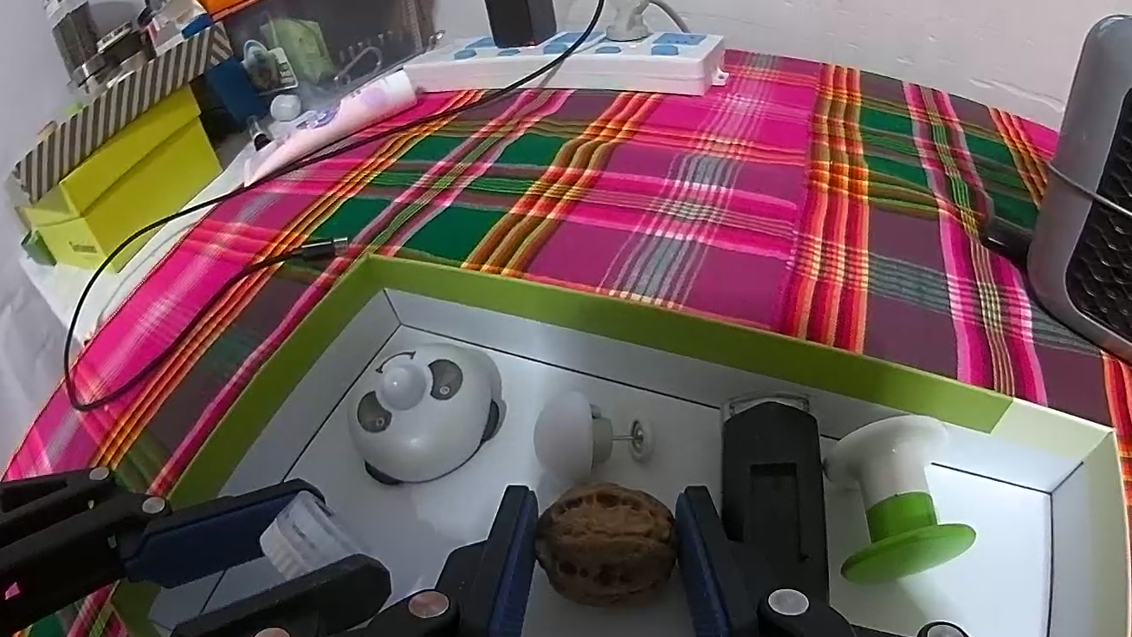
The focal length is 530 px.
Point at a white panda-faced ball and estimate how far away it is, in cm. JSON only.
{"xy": [423, 425], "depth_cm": 14.3}
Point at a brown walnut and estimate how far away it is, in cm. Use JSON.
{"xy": [610, 543], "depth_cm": 10.7}
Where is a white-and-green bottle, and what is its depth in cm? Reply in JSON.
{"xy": [900, 494], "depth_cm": 10.5}
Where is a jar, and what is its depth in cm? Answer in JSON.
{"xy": [307, 533], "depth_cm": 11.0}
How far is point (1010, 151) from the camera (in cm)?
25.9
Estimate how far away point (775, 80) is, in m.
0.331
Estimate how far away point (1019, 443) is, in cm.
11.2
